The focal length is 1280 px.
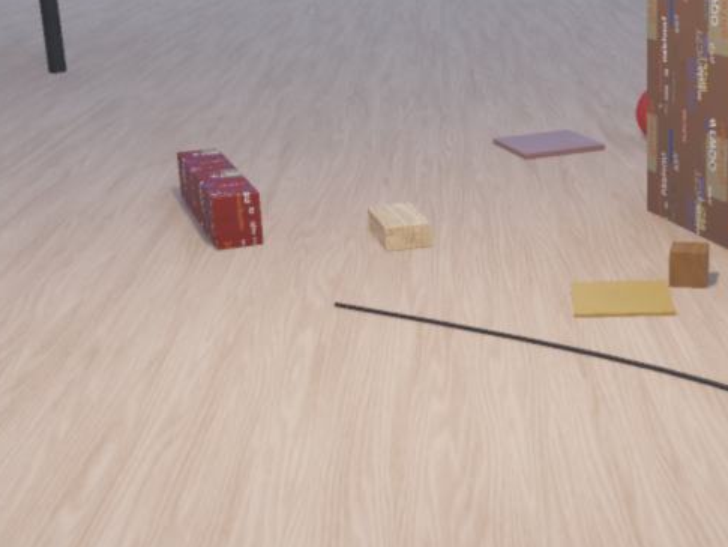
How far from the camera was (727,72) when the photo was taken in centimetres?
92.3

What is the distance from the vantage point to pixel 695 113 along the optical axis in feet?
3.202

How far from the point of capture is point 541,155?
1.291 meters

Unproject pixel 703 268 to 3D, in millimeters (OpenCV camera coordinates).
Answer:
(236, -3, 875)

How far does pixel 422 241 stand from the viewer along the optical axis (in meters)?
1.014

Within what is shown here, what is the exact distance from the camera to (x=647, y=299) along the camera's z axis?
2.811 ft

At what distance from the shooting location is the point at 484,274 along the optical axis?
942 mm

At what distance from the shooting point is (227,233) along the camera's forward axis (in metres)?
1.043

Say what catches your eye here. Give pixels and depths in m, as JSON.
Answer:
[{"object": "block", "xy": [400, 226], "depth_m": 1.008}, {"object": "tile", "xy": [622, 298], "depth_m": 0.863}]

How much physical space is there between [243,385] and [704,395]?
0.270 m

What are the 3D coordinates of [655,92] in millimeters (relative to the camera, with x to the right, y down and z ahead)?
(240, -149, 1034)

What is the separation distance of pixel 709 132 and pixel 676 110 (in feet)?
0.170

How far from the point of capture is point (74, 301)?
0.945 meters

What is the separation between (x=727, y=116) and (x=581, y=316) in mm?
213
